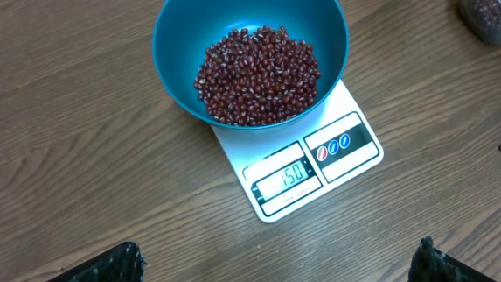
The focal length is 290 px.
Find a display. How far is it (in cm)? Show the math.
Pixel: (290, 175)
Opposite edges: (260, 191), (305, 168)
Size in the image = √((305 − 260)² + (191 − 168)²) = 51 px
Real size ≈ 5.2 cm
Distance = focal length × real size ÷ size in the image = 290 × 5.2 ÷ 51 = 29.6 cm
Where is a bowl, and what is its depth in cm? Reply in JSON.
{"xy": [195, 22], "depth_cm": 28.1}
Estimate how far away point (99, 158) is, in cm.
31.7
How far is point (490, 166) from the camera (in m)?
0.321
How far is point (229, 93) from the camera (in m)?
0.278
